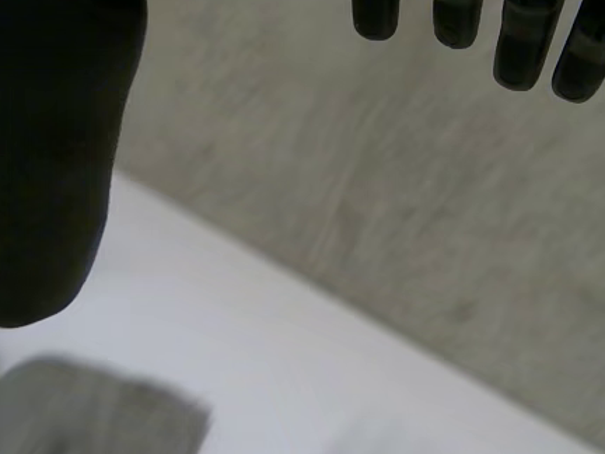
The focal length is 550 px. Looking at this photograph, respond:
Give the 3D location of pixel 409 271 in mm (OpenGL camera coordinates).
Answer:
(135, -56, -687)

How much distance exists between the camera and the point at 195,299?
23.71 inches

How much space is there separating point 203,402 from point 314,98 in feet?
1.375

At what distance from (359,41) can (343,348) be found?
37.0 cm

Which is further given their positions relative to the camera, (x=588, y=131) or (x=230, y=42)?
(x=230, y=42)

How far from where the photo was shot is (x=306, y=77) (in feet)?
2.364

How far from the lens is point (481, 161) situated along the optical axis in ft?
2.064

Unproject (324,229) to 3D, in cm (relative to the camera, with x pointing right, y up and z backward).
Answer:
(3.0, -0.3, -73.6)

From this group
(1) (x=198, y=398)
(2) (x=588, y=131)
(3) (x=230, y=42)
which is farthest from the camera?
(3) (x=230, y=42)

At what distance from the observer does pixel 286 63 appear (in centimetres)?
73.1

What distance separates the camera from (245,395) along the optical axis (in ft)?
1.565

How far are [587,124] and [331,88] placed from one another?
1.010 ft

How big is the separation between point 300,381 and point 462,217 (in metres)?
0.277

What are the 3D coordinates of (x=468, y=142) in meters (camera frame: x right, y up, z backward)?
(0.194, 0.099, -0.633)

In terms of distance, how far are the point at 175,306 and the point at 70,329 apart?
116mm

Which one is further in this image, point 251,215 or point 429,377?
point 251,215

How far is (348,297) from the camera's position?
2.403ft

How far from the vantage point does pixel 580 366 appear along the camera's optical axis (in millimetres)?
603

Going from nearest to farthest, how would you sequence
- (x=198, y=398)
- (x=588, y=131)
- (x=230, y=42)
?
(x=198, y=398) < (x=588, y=131) < (x=230, y=42)

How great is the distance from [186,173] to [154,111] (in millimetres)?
105

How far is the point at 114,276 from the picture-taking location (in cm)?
58.7

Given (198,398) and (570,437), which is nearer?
(198,398)

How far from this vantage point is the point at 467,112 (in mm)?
630
